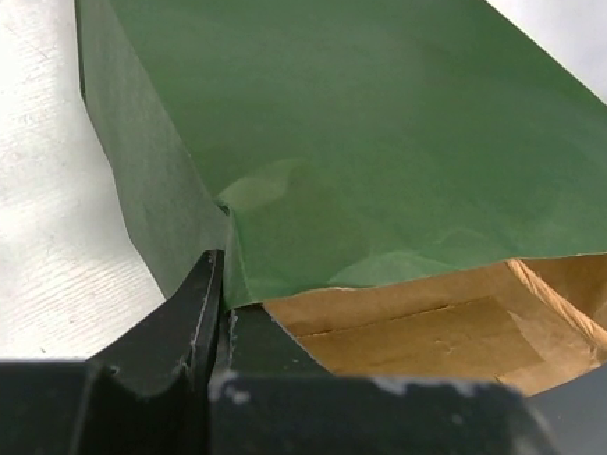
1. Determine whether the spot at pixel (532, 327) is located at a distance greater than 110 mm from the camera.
Yes
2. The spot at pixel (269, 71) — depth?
189 mm
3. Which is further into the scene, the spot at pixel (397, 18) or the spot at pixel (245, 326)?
The spot at pixel (397, 18)
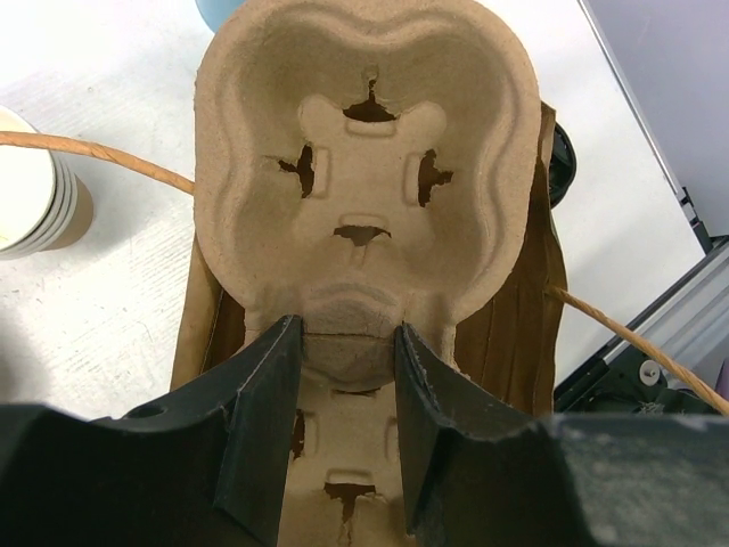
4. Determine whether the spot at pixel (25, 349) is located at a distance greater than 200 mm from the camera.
Yes
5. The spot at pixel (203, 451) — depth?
61 mm
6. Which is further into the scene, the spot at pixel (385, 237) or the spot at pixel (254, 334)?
The spot at pixel (385, 237)
